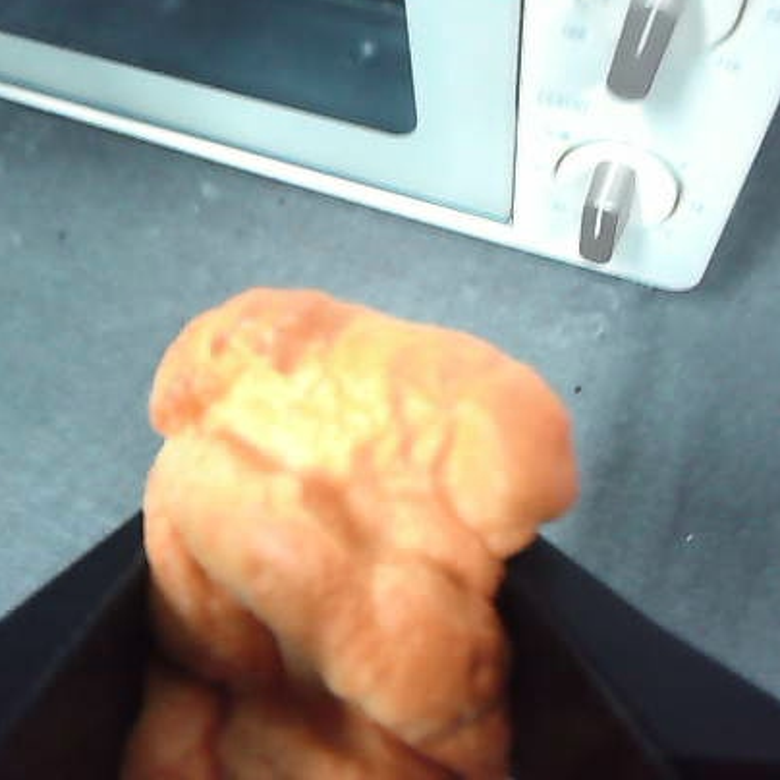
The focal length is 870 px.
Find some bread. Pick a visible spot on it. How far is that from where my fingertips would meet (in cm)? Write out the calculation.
Where the fingertips would meet: pixel (325, 522), depth: about 12.3 cm
Bread: pixel (356, 466), depth: about 9.0 cm
Forward = object depth - fingertip depth = 9.0 - 12.3 = -3.3 cm
Right of the fingertips: about 0.3 cm
Down from the fingertips: about -1.4 cm
Distance = sqrt(forward^2 + right^2 + down^2) = sqrt((-3.3)^2 + 0.3^2 + (-1.4)^2) = 3.6 cm
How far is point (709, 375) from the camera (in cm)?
31.1
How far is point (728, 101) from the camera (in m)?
0.212
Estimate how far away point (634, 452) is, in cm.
30.3
